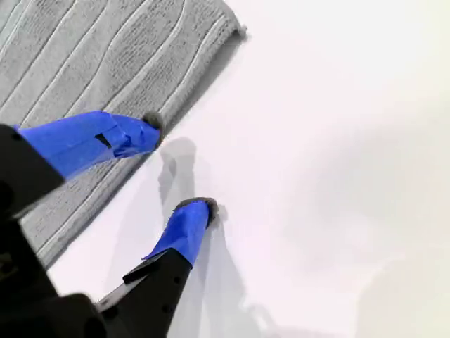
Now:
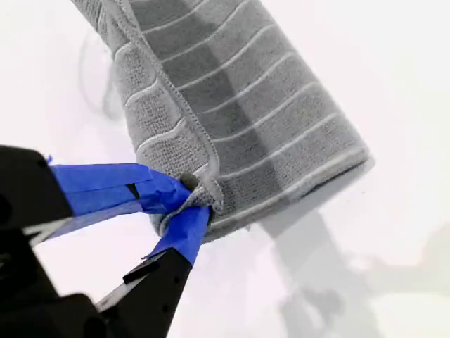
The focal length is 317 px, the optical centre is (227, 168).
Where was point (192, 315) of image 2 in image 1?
out of view
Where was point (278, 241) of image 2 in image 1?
out of view
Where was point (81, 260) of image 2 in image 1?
out of view
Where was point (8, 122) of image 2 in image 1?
out of view
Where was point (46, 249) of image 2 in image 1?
out of view
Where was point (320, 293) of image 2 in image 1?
out of view
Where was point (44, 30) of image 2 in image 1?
out of view
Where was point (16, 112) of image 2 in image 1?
out of view
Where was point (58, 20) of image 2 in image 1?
out of view
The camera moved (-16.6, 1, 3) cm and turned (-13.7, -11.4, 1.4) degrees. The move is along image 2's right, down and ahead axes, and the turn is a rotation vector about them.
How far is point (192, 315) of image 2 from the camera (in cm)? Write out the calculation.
Match in image 1: out of view, so can't triangulate
Estimated depth ≈ 28.7 cm
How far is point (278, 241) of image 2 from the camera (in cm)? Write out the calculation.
Match in image 1: out of view, so can't triangulate
Estimated depth ≈ 24.1 cm
